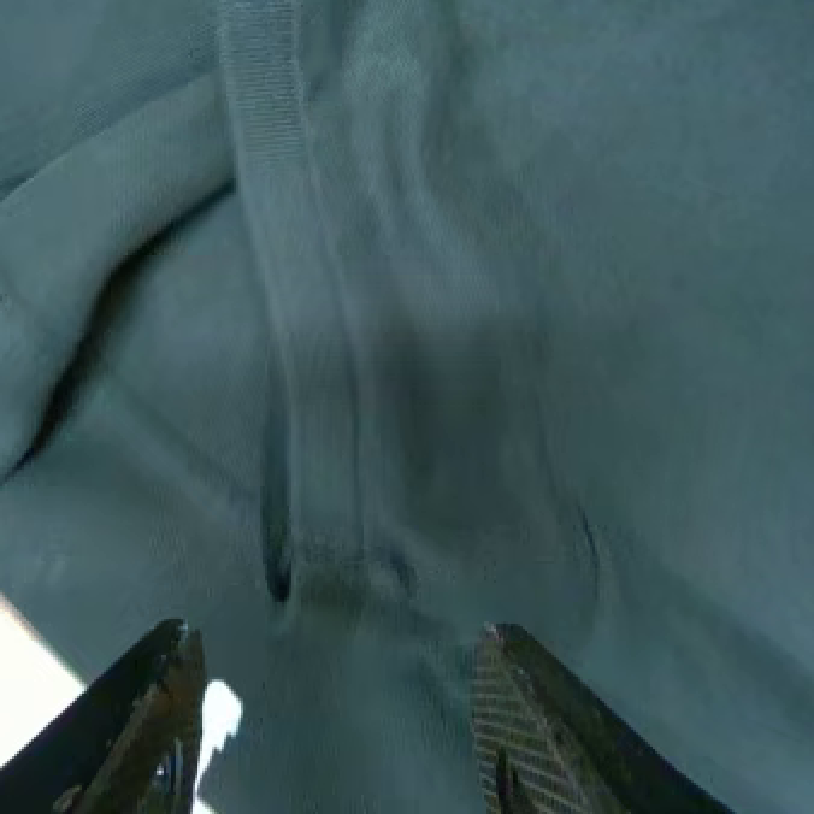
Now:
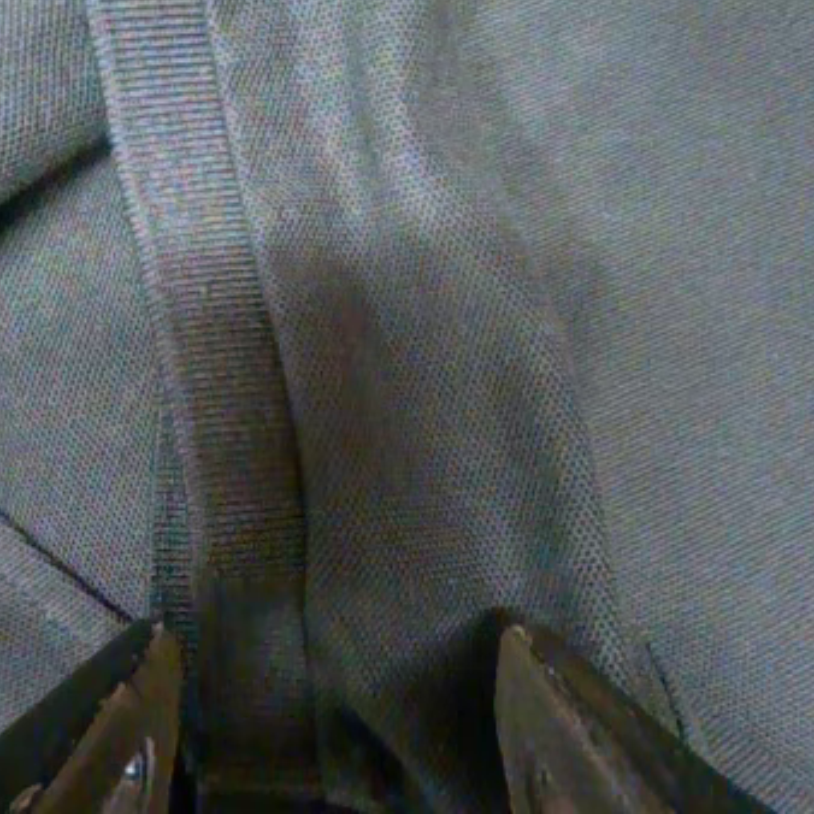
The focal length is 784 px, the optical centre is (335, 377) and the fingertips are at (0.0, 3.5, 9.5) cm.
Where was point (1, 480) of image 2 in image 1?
[164, 405]
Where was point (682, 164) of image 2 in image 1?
[614, 193]
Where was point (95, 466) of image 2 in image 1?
[226, 396]
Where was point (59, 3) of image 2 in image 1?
[210, 100]
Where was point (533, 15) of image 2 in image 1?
[510, 97]
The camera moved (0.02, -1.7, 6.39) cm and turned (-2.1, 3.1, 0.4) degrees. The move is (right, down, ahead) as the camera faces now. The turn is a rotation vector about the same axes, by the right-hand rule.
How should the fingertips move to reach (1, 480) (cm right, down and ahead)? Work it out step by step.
In image 1: (164, 405)
Lens distortion: small
Corrected for the turn = (164, 405) rotated by (2.1, -3.1, -0.4) degrees = (119, 378)
Disparity in x = 119 - 1 = 118 px
Pixels from centre = 119 - 335 = -216 px
Depth = (focal length * move right - pixels from centre * move ahead) / disparity = (784 * 0.02 - (-216) * 6.39) / 118 = (15.68 - (-1380.24)) / 118 = 1395.92 / 118 = 11.8 cm
Right of the camera = (x - centre x) * depth / focal length = (1 - 335) * 11.8 / 784 = -5.0 cm
Down from the camera = (y - centre y) * depth / focal length = (480 - 377) * 11.8 / 784 = 1.6 cm
From the fingertips = (right, down, depth) - fingertips = (-5.0, 1.6, 11.8) - (0.0, 3.5, 9.5) = (-5.0, -1.9, 2.3) cm
Between the fingers? no
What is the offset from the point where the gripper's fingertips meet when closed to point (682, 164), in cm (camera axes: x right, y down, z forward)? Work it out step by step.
In image 1: (614, 193)
Lens distortion: small
Corrected for the turn = (614, 193) rotated by (2.1, -3.1, -0.4) degrees = (568, 164)
Disparity in x = 568 - 682 = -114 px
Pixels from centre = 568 - 335 = 233 px
Depth = (focal length * move right - pixels from centre * move ahead) / disparity = (784 * 0.02 - 233 * 6.39) / (-114) = (15.68 - 1488.87) / (-114) = -1473.19 / (-114) = 12.9 cm
Right of the camera = (x - centre x) * depth / focal length = (682 - 335) * 12.9 / 784 = 5.7 cm
Down from the camera = (y - centre y) * depth / focal length = (164 - 377) * 12.9 / 784 = -3.5 cm
From the fingertips = (right, down, depth) - fingertips = (5.7, -3.5, 12.9) - (0.0, 3.5, 9.5) = (5.7, -7.0, 3.4) cm
Between the fingers? no
